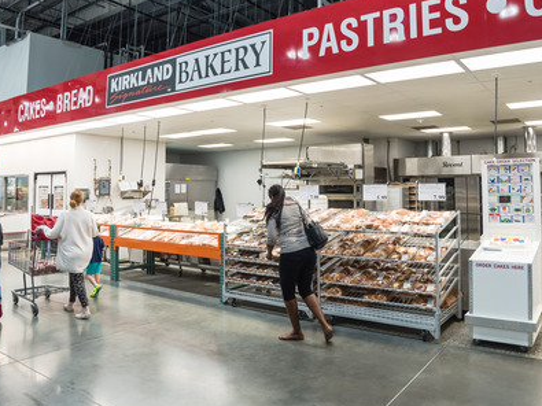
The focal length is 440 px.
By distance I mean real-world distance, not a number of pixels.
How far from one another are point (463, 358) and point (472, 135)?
877cm

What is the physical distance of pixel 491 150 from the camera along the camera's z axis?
1184 centimetres

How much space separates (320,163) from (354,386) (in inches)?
183

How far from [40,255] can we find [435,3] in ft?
22.2

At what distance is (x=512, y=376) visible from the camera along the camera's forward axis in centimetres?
390

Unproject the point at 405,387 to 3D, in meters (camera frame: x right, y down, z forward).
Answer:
(1.18, 1.58, 3.80)

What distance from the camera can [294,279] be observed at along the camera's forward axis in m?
5.15

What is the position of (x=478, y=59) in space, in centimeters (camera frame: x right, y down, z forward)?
(228, -157, 448)

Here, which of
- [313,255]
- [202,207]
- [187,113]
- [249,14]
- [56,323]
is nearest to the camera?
[313,255]

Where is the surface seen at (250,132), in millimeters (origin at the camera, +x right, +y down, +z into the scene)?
(-454, -1816, 11192)

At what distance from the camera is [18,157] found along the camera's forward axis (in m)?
12.6

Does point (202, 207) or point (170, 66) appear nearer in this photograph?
point (170, 66)

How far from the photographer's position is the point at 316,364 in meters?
4.44

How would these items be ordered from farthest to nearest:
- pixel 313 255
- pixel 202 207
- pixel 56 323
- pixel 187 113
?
pixel 202 207
pixel 187 113
pixel 56 323
pixel 313 255

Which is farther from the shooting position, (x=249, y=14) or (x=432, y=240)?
(x=249, y=14)

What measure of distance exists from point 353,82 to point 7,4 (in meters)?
13.0

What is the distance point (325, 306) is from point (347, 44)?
3243 mm

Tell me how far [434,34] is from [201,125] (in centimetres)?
635

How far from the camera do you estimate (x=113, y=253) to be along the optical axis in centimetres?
893

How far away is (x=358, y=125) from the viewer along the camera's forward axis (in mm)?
9455

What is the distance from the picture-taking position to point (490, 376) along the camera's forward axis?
3.92 metres

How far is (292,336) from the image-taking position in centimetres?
514

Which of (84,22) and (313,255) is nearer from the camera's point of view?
(313,255)
